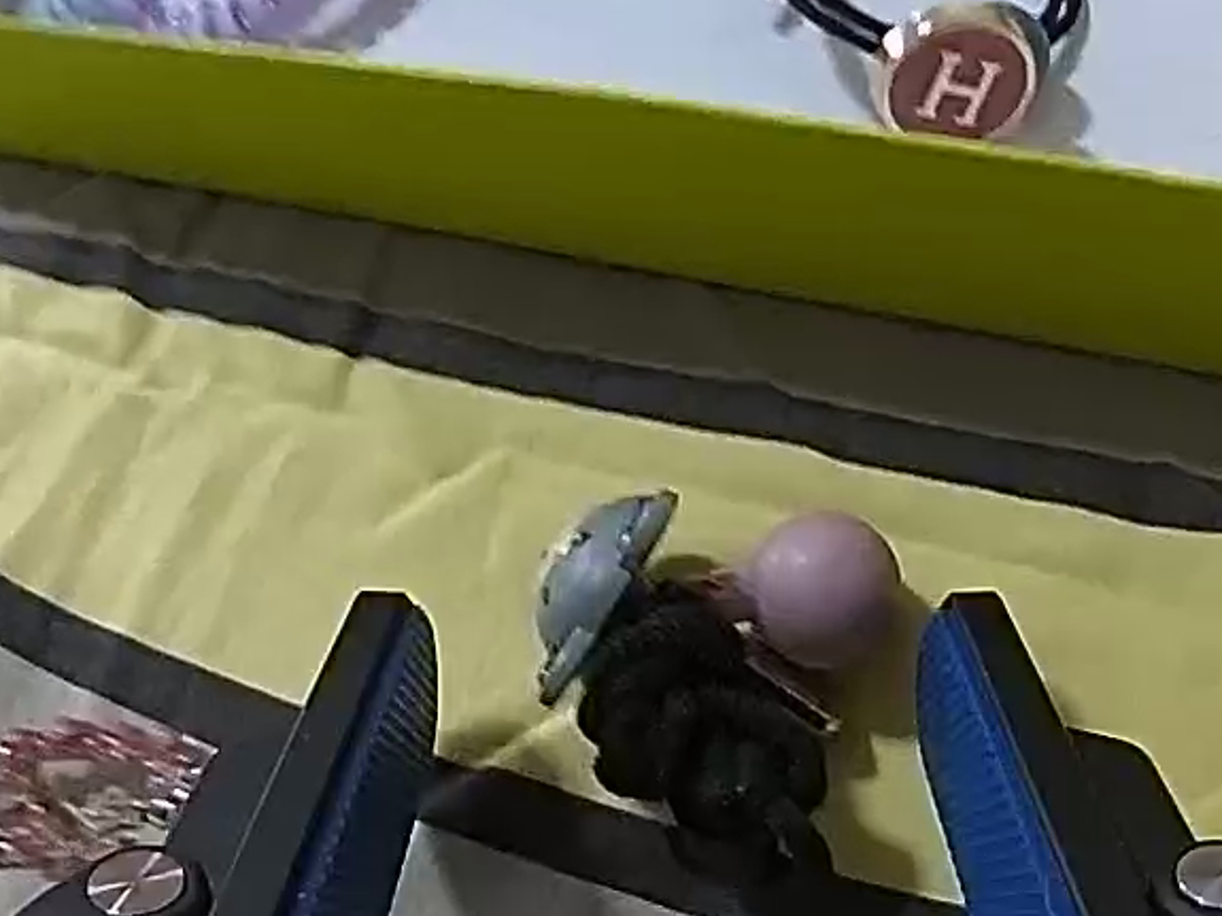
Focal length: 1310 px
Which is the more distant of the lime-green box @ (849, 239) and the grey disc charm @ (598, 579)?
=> lime-green box
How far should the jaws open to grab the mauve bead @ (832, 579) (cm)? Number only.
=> 1.5
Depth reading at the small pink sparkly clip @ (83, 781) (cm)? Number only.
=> 12.5
